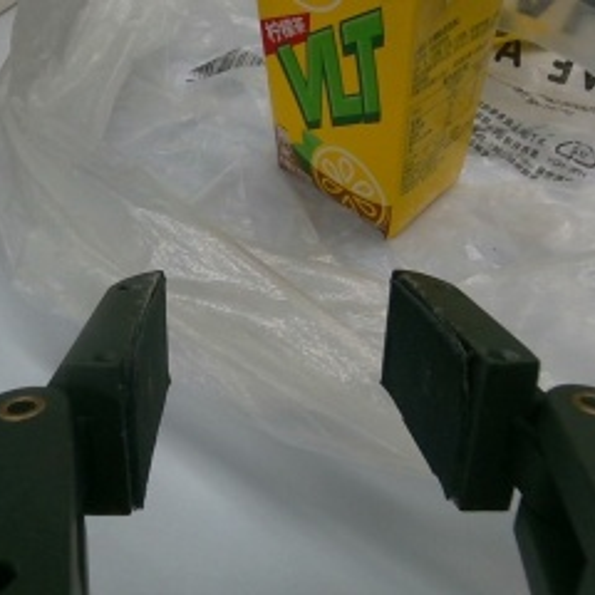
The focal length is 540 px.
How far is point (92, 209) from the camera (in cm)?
23.4
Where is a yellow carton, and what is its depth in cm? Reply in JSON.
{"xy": [373, 60], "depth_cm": 15.3}
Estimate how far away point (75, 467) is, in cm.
6.2
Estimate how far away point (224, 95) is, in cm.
26.2
